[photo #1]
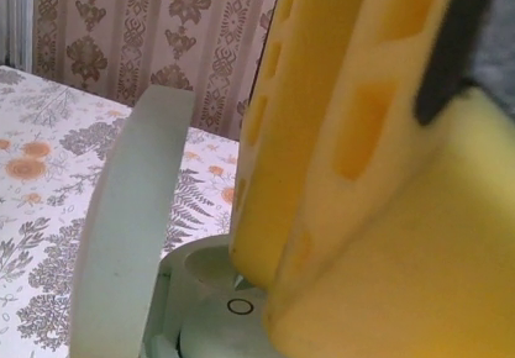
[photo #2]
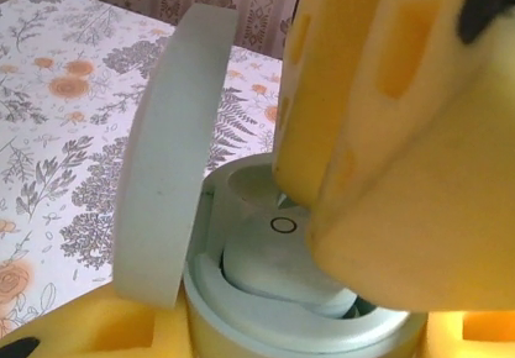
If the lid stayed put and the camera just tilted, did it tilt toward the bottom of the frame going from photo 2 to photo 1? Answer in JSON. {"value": "no"}
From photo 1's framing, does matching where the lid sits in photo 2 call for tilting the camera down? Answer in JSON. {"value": "yes"}
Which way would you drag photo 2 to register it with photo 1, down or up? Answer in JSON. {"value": "down"}
